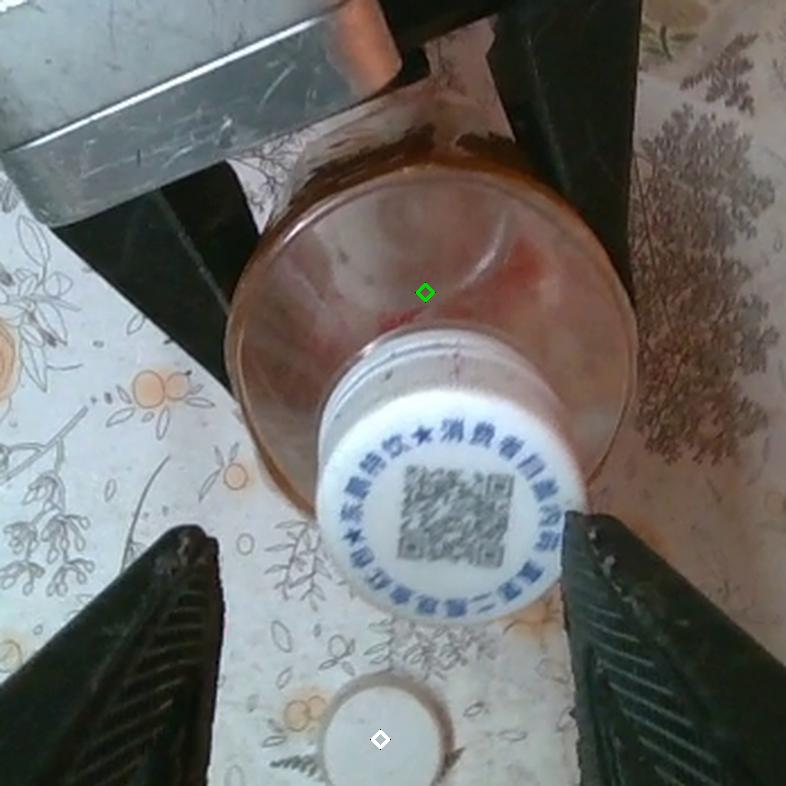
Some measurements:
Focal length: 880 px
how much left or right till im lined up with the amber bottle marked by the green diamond Right by 0.2 inches.
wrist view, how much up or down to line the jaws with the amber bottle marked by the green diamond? Up by 0.4 inches.
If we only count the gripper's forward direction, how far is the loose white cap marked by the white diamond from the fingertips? 4.3 inches.
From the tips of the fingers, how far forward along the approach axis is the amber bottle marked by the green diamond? 1.7 inches.
